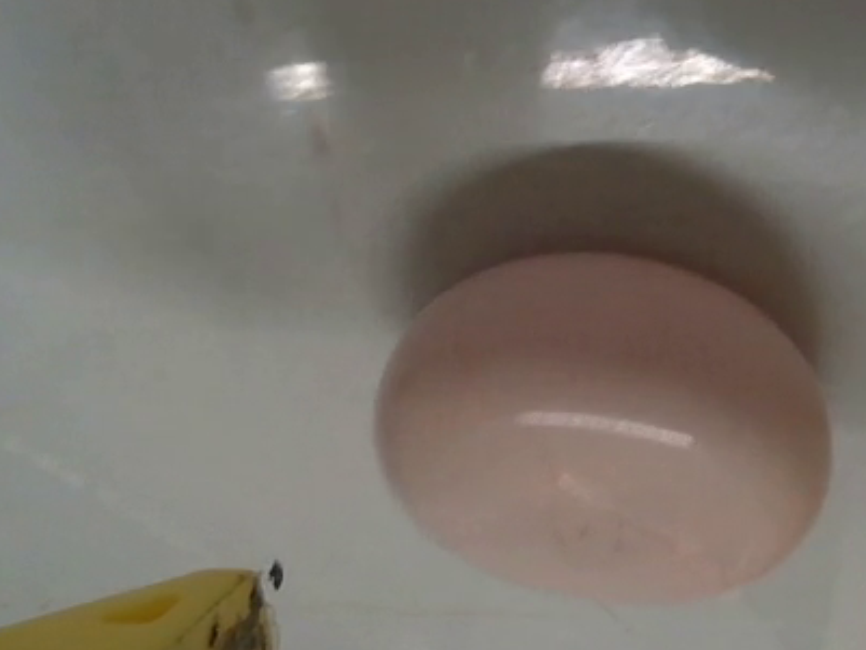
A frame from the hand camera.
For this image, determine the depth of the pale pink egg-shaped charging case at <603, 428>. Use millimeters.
79 mm

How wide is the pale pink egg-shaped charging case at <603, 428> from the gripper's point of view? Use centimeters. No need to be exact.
5 cm

